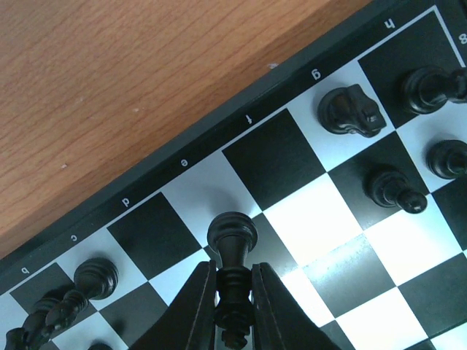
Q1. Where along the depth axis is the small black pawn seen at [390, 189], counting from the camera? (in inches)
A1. The camera is 4.3 inches from the small black pawn seen at [390, 189].

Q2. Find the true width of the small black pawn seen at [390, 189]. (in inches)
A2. The small black pawn seen at [390, 189]: about 0.5 inches.

